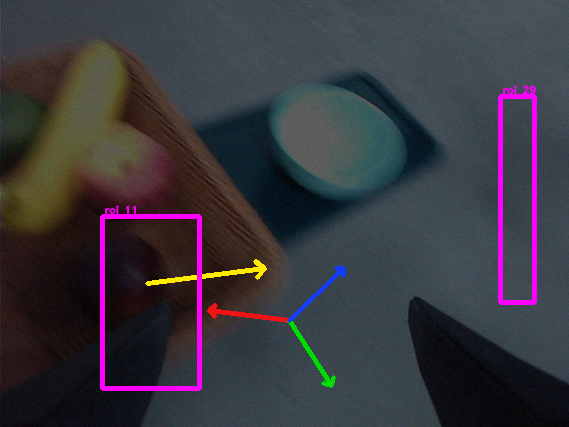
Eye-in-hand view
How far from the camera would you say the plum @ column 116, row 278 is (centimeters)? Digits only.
26.0

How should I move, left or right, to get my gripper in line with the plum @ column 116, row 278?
left

